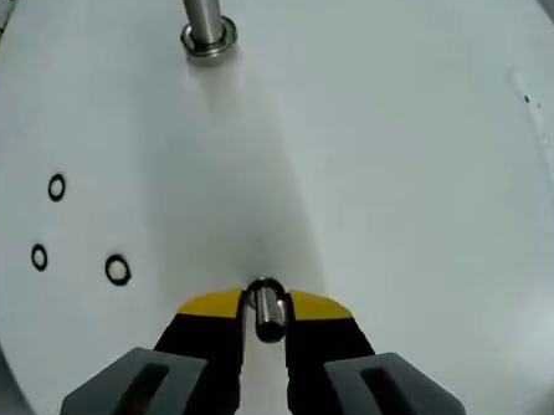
Q1. From the camera, how far is the point at (436,352) (mm)? Answer in a sentence.
A1. In this image, the depth of the point at (436,352) is roughly 139 mm.

Q2. the depth at the point at (326,90) (mm)? Answer in a sentence.
A2. The range from the camera to the point at (326,90) is 152 mm.

Q3. What's the camera depth reading for the point at (266,81) (mm)? Answer in a sentence.
A3. The point at (266,81) sits 149 mm from the camera.

Q4. Are the camera and the point at (344,93) separated by more than 61 mm? (yes/no)
A4. Yes.

Q5. the point at (222,278) further than 290 mm from cam
(yes/no)
A5. No.

